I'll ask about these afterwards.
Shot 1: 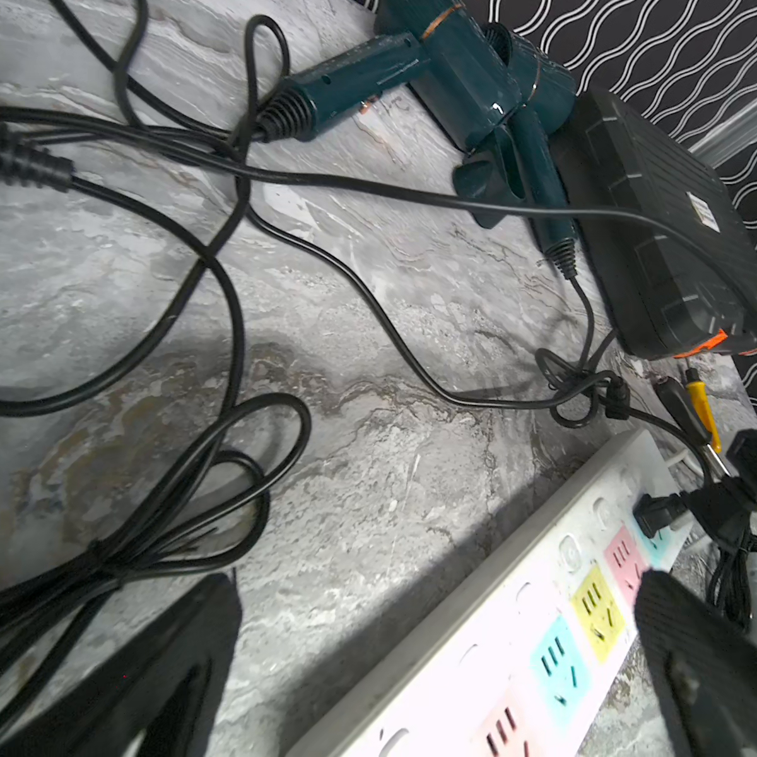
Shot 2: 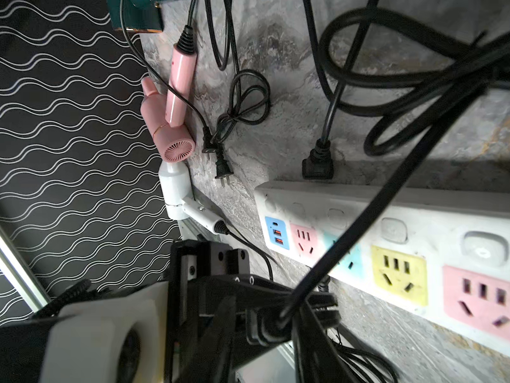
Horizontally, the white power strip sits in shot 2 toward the right.
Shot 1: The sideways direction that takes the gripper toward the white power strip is right.
